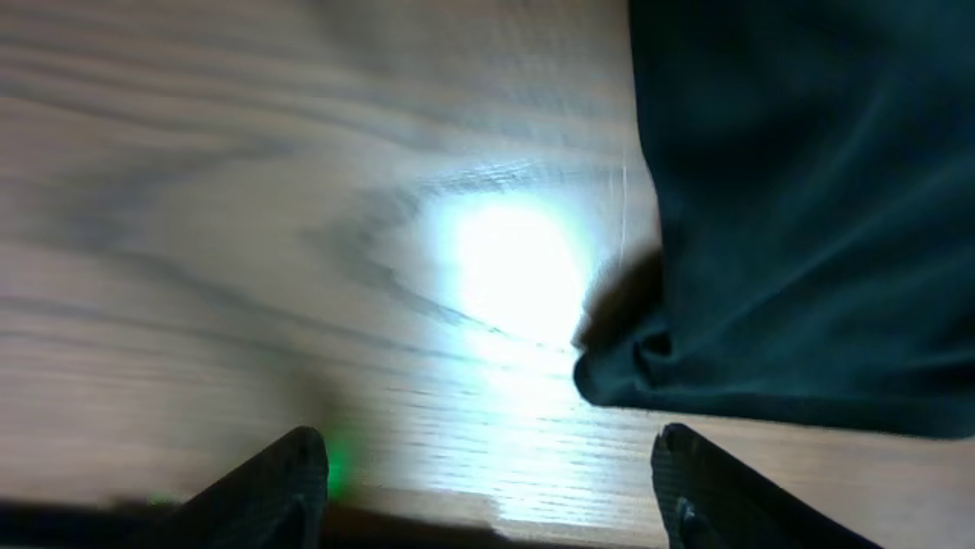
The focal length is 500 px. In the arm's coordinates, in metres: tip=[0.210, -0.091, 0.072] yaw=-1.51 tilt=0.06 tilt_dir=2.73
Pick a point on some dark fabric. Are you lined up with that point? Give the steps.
Dark fabric: at (808, 96)
Going straight down, the gripper lands at: (497, 253)
Gap right in the picture: about 0.086 m
Gap up in the picture: about 0.054 m
Picture right, in the arm's axes = (cos(yaw), sin(yaw)) = (cos(-1.51), sin(-1.51)) = (0.061, -0.998)
Picture up, in the arm's axes = (-sin(yaw), cos(yaw)) = (0.998, 0.061)
Move = gap right * picture right + gap up * picture up = 0.086 * (0.061, -0.998) + 0.054 * (0.998, 0.061) = (0.059, -0.083) m
New position = tip + move = (0.210, -0.091) + (0.059, -0.083) = (0.269, -0.174) m
Distance to move = sqrt(0.059^2 + (-0.083)^2) = 0.102 m
Lined up (within 0.02 m)? 0.102 >= 0.02, so no
